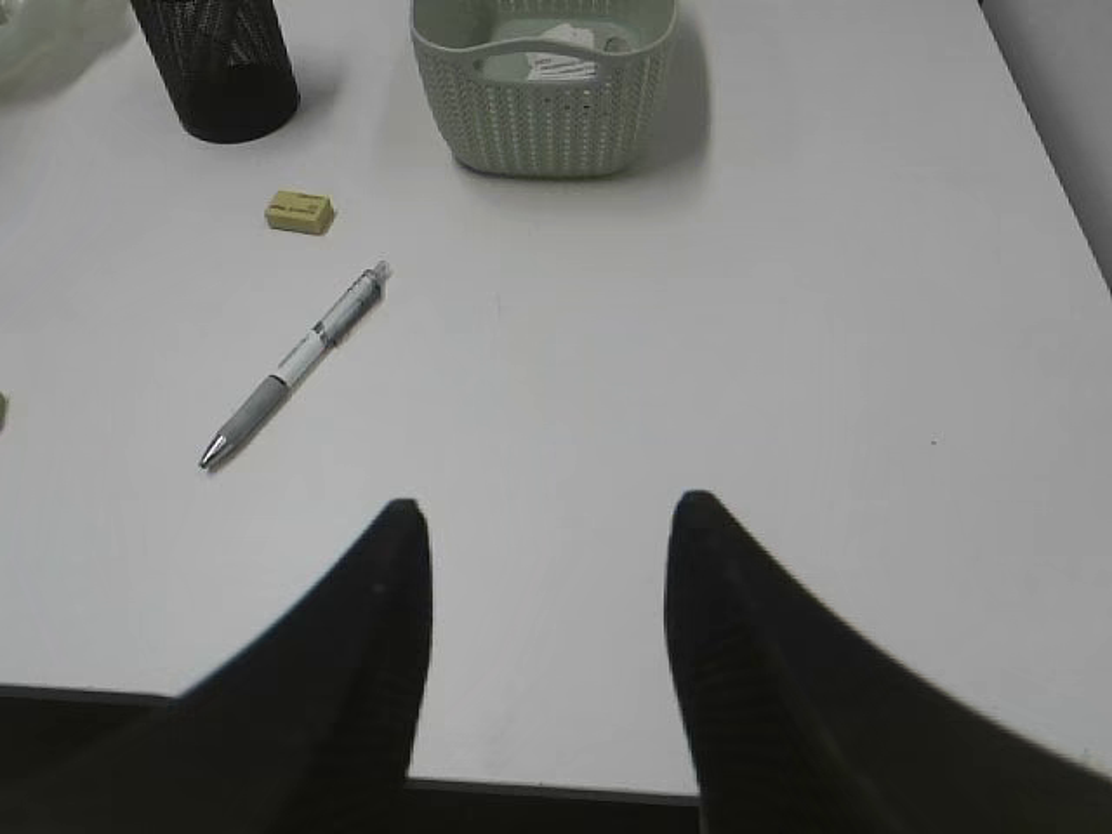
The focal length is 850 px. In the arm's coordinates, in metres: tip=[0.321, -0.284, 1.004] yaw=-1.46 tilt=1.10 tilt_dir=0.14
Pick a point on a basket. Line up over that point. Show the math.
Basket: pixel (546, 105)
Spot straight below the gripper: below the image
Error right in the image: about -0.004 m
Error up in the image: about 0.358 m
Image right, in the arm's axes = (cos(yaw), sin(yaw)) = (cos(-1.46), sin(-1.46)) = (0.111, -0.994)
Image up, in the arm's axes = (-sin(yaw), cos(yaw)) = (0.994, 0.111)
Move = error right * image right + error up * image up = -0.004 * (0.111, -0.994) + 0.358 * (0.994, 0.111) = (0.355, 0.044) m
Target = tip + move = (0.321, -0.284) + (0.355, 0.044) = (0.676, -0.240) m
Distance to move = sqrt(0.355^2 + 0.044^2) = 0.358 m
Lined up before moving (within 0.02 m)? 0.358 >= 0.02, so no
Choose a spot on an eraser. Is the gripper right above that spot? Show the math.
Eraser: pixel (301, 212)
Spot straight below the gripper: below the image
Error right in the image: about -0.148 m
Error up in the image: about 0.328 m
Image right, in the arm's axes = (cos(yaw), sin(yaw)) = (cos(-1.46), sin(-1.46)) = (0.111, -0.994)
Image up, in the arm's axes = (-sin(yaw), cos(yaw)) = (0.994, 0.111)
Move = error right * image right + error up * image up = -0.148 * (0.111, -0.994) + 0.328 * (0.994, 0.111) = (0.310, 0.184) m
Target = tip + move = (0.321, -0.284) + (0.310, 0.184) = (0.631, -0.100) m
Distance to move = sqrt(0.310^2 + 0.184^2) = 0.360 m
Lined up (within 0.02 m)? 0.360 >= 0.02, so no
